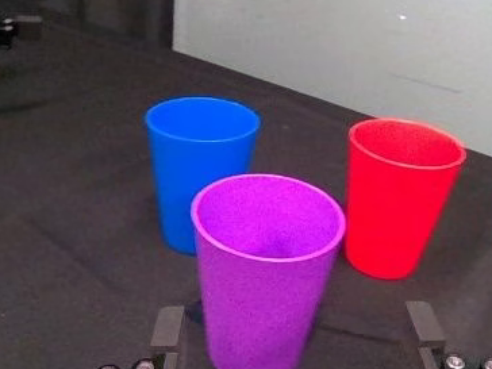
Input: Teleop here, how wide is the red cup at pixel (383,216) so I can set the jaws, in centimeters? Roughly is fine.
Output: 5 cm.
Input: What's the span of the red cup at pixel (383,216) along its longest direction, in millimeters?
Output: 94 mm.
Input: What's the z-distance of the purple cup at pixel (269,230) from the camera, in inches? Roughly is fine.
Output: 10 in.
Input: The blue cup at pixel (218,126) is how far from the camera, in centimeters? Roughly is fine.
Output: 34 cm.
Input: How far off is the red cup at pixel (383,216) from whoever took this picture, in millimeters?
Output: 294 mm.
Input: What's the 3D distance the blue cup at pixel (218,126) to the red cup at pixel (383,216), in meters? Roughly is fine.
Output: 0.12 m.
